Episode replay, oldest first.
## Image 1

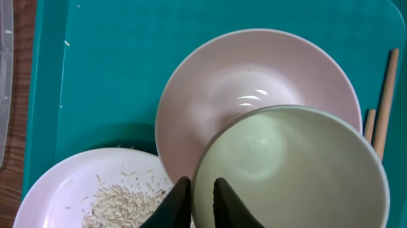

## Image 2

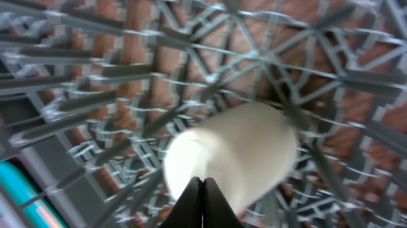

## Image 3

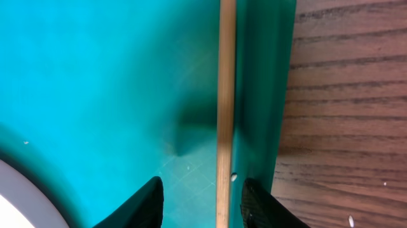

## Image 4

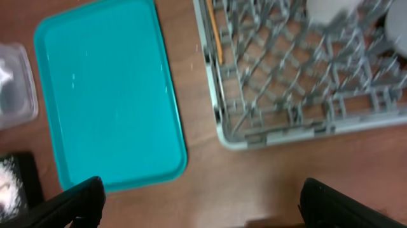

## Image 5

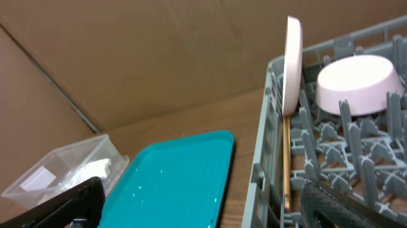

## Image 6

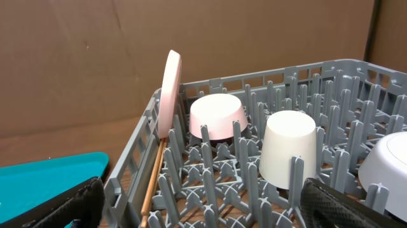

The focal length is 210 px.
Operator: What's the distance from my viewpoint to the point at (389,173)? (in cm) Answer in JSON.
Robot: {"estimate_cm": 20.4}
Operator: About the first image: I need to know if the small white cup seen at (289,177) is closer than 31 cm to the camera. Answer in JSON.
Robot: {"estimate": true}
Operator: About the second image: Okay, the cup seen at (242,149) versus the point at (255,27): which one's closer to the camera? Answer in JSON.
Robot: {"estimate": "cup seen at (242,149)"}
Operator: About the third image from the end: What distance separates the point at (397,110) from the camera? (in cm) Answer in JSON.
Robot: {"estimate_cm": 34.3}
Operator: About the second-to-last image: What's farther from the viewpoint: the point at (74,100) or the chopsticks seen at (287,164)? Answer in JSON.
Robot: {"estimate": "point at (74,100)"}
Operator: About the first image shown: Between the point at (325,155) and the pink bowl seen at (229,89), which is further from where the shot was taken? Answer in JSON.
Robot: {"estimate": "pink bowl seen at (229,89)"}
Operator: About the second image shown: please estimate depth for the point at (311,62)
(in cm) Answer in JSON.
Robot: {"estimate_cm": 18.4}
